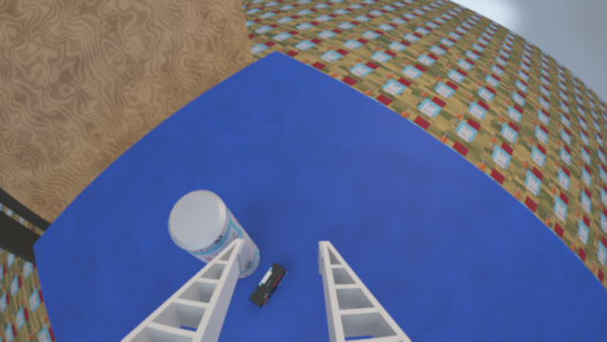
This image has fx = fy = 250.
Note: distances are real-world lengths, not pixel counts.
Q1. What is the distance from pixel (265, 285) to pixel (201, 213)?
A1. Approx. 12.3 centimeters.

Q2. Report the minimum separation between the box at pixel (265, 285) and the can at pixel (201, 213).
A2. Approx. 1.8 centimeters.

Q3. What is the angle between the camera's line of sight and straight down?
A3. Approx. 33 degrees.

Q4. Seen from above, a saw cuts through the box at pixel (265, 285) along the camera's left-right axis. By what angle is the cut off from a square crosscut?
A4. Approx. 37 degrees.

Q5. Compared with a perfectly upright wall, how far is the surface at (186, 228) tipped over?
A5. Approx. 90 degrees.

